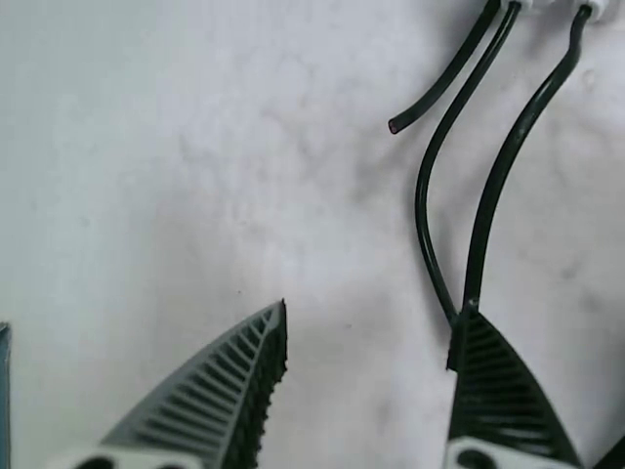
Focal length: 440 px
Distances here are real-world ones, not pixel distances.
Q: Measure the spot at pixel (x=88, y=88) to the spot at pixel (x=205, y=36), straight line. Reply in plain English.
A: Somewhere around 6.2 cm.
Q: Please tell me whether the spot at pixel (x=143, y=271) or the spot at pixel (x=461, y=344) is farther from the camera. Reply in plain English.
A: The spot at pixel (x=143, y=271) is farther.
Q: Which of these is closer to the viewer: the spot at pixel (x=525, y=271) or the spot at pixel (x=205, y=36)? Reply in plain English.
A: The spot at pixel (x=525, y=271), by the look of it.
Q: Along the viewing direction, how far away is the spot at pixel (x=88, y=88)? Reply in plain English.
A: Estimated at 20.8 cm.
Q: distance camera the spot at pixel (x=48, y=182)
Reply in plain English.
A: 20.3 cm or so.
